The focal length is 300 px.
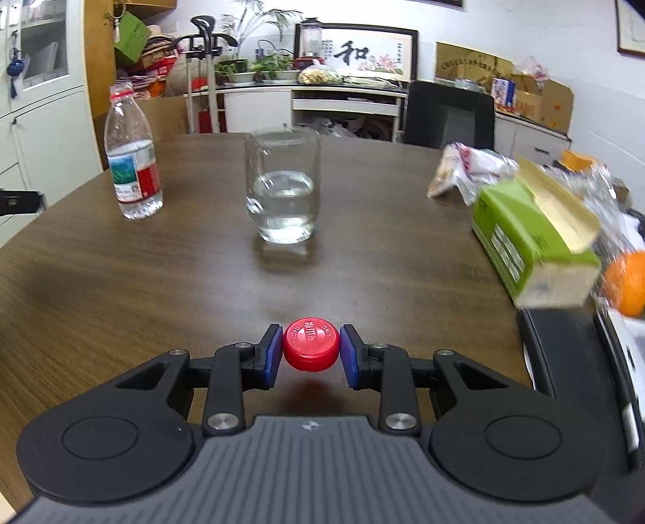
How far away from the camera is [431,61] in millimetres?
1506

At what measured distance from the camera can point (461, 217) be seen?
32.6 cm

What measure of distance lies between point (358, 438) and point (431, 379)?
0.04 m

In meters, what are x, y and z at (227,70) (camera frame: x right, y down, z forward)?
(-0.498, -1.129, 1.429)

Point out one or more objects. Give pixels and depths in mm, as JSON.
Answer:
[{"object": "bench", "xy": [121, 282], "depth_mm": 225}, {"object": "mug", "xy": [283, 186], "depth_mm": 236}, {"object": "cap", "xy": [311, 344], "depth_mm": 122}, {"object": "box", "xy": [528, 242], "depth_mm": 189}, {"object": "table", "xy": [161, 274], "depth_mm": 235}]

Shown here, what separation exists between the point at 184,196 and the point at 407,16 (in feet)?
6.47

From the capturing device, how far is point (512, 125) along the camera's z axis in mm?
1170

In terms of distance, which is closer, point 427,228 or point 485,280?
point 485,280

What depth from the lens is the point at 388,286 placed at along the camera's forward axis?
22.8 centimetres

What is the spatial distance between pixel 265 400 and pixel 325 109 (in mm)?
1510

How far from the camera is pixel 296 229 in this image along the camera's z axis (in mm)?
264

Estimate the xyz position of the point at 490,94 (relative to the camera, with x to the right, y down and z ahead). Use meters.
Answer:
(1.150, -1.106, 1.462)

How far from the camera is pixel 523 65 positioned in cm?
113.1

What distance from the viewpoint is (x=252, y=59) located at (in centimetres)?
161.4

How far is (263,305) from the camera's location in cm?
21.0

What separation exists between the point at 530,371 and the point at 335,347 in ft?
0.48

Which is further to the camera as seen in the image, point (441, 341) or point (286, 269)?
point (286, 269)

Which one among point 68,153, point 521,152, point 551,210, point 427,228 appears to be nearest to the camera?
point 551,210
